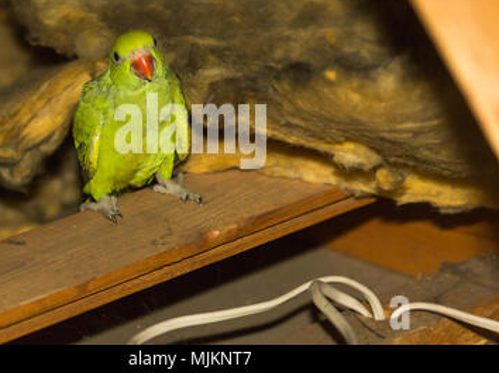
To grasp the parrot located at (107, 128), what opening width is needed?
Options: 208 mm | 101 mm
101 mm
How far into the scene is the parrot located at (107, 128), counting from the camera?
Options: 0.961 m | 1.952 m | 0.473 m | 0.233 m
0.961 m
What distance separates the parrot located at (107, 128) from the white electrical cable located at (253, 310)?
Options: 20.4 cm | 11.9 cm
20.4 cm
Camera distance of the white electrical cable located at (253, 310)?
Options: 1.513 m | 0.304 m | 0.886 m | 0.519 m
0.886 m
